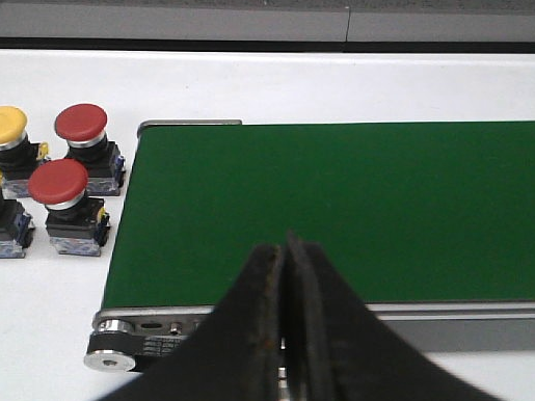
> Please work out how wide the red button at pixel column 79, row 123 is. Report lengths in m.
A grasp on the red button at pixel column 79, row 123 requires a jaw opening of about 0.037 metres.
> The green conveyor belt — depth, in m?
The range from the camera to the green conveyor belt is 0.338 metres.
